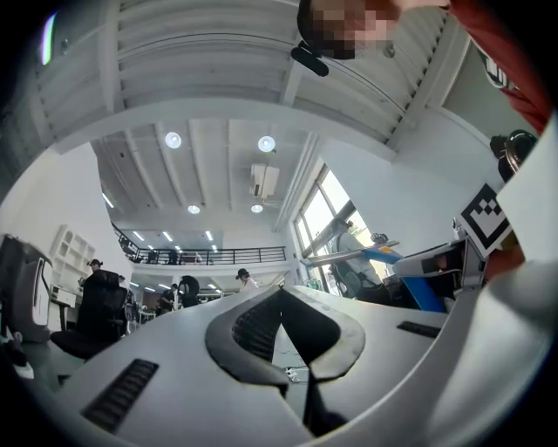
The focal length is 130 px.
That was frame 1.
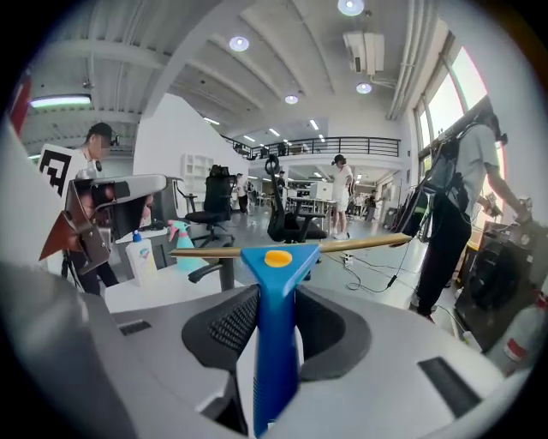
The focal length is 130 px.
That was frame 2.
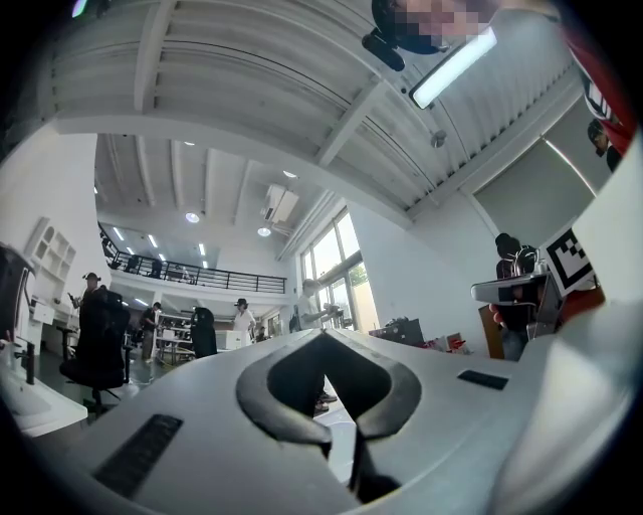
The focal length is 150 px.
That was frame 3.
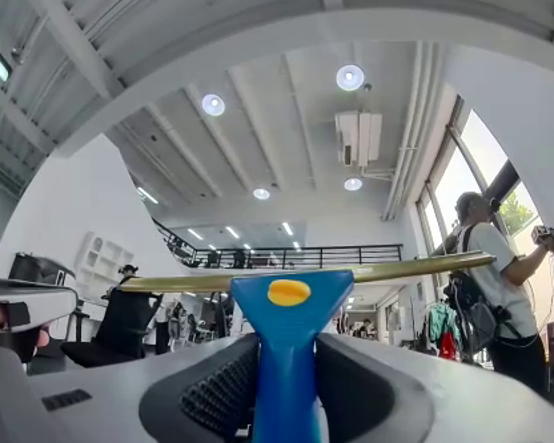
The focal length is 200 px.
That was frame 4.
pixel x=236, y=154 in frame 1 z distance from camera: 5.1 meters
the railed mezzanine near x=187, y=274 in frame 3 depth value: 5.3 meters
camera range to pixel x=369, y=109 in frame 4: 4.6 meters
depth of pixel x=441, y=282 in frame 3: 2.1 meters
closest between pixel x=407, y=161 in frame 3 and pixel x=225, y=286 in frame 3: pixel x=407, y=161 in frame 3
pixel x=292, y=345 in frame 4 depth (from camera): 0.1 meters
